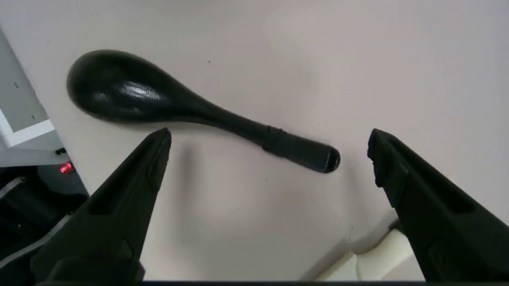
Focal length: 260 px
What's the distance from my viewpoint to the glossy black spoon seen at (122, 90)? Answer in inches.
about 4.8 in
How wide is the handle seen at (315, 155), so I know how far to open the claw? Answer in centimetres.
about 1.4 cm
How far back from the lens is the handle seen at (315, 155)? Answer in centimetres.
about 14.7 cm
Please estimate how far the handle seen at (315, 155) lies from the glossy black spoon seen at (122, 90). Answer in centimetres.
about 10.5 cm
